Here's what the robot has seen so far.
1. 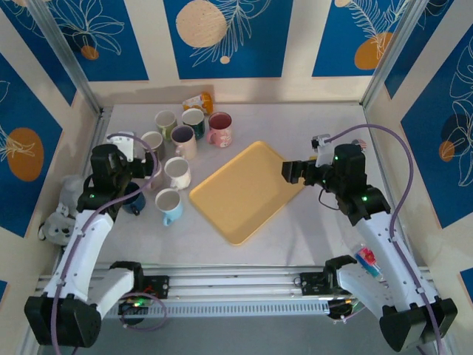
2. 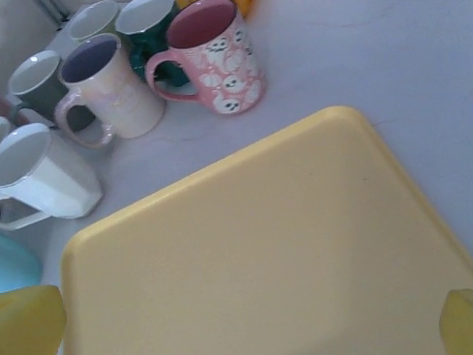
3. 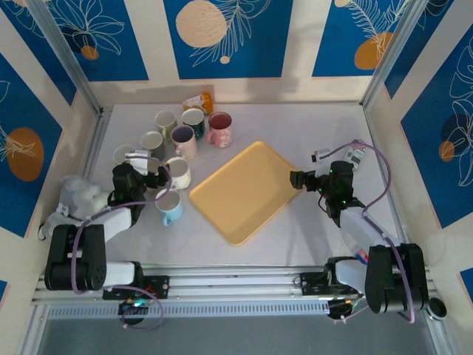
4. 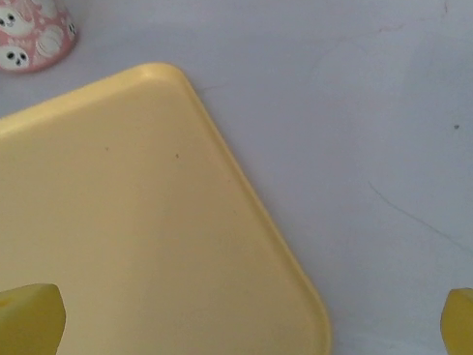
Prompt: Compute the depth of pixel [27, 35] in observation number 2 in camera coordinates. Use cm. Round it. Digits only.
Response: 83

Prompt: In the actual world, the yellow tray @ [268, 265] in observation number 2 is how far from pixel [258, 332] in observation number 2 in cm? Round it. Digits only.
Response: 6

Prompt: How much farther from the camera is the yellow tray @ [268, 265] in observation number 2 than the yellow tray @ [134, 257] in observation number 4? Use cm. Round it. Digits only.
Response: 13

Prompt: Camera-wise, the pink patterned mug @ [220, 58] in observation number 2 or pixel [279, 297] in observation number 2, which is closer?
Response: pixel [279, 297] in observation number 2

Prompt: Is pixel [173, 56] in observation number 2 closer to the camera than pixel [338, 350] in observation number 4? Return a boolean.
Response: False

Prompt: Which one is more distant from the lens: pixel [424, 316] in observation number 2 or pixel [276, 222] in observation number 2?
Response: pixel [276, 222] in observation number 2

